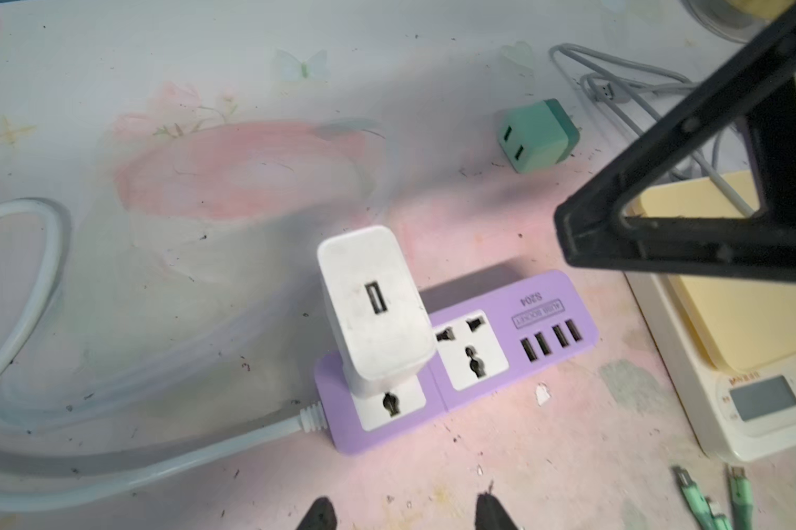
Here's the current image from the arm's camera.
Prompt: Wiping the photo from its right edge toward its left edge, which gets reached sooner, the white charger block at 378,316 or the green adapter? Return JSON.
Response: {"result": "the green adapter"}

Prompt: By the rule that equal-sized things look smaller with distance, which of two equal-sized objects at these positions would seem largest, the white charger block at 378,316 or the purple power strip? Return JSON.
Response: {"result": "the white charger block"}

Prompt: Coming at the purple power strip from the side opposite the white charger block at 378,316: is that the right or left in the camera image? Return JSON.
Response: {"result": "right"}

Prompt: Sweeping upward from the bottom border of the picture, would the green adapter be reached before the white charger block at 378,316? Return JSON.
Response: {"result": "no"}

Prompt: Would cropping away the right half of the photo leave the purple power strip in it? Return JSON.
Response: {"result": "no"}

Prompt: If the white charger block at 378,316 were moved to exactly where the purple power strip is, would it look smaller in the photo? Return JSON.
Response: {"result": "yes"}

